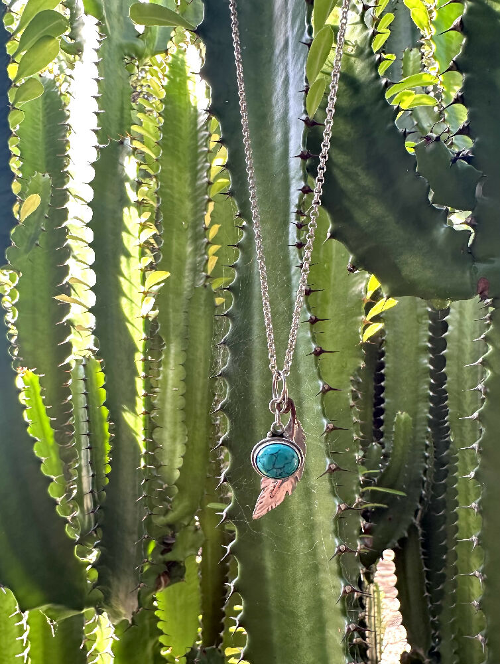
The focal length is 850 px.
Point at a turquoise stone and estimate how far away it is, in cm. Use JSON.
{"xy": [277, 461], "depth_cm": 20.4}
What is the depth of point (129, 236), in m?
0.269
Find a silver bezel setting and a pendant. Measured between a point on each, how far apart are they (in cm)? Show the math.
Silver bezel setting: pixel (277, 441), depth: about 20.5 cm
Pendant: pixel (278, 461), depth: about 20.5 cm
Difference in the image plane: about 0.5 cm
Depth difference = 20.5 - 20.5 = 0.0 cm
Distance = sqrt(difference in the image plane^2 + depth difference^2) = sqrt(0.5^2 + 0.0^2) = 0.5 cm
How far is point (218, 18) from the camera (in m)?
0.231
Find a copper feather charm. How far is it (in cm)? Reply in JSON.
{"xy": [288, 483], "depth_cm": 21.2}
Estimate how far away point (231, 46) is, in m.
0.231
